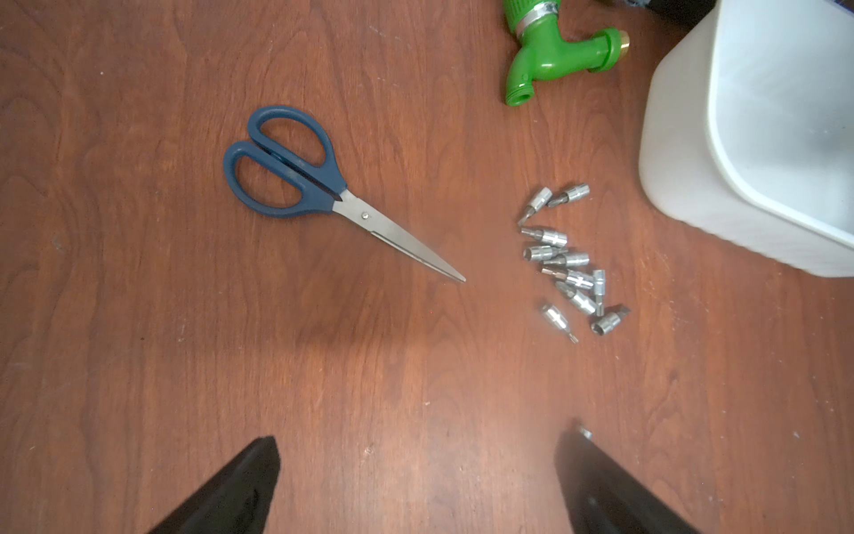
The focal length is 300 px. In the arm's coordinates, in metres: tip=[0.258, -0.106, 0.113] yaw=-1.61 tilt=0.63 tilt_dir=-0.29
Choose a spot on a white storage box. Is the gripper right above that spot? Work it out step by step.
White storage box: at (748, 139)
Spot straight below the gripper: (393, 380)
Offset right in the image ≈ 0.318 m
Offset up in the image ≈ 0.186 m
Image right, in the arm's axes = (cos(yaw), sin(yaw)) = (cos(-1.61), sin(-1.61)) = (-0.039, -0.999)
Image up, in the arm's axes = (-sin(yaw), cos(yaw)) = (0.999, -0.039)
Move = offset right * image right + offset up * image up = 0.318 * (-0.039, -0.999) + 0.186 * (0.999, -0.039) = (0.173, -0.325) m
Target = tip + move = (0.258, -0.106) + (0.173, -0.325) = (0.431, -0.431) m
Distance to move = sqrt(0.173^2 + (-0.325)^2) = 0.368 m
Lined up (within 0.02 m)? 0.368 >= 0.02, so no
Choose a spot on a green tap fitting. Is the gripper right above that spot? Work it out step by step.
Green tap fitting: at (549, 58)
Spot straight below the gripper: (393, 380)
Offset right in the image ≈ 0.110 m
Offset up in the image ≈ 0.211 m
Image right, in the arm's axes = (cos(yaw), sin(yaw)) = (cos(-1.61), sin(-1.61)) = (-0.039, -0.999)
Image up, in the arm's axes = (-sin(yaw), cos(yaw)) = (0.999, -0.039)
Move = offset right * image right + offset up * image up = 0.110 * (-0.039, -0.999) + 0.211 * (0.999, -0.039) = (0.206, -0.118) m
Target = tip + move = (0.258, -0.106) + (0.206, -0.118) = (0.464, -0.224) m
Distance to move = sqrt(0.206^2 + (-0.118)^2) = 0.237 m
Lined up (within 0.02 m)? 0.237 >= 0.02, so no
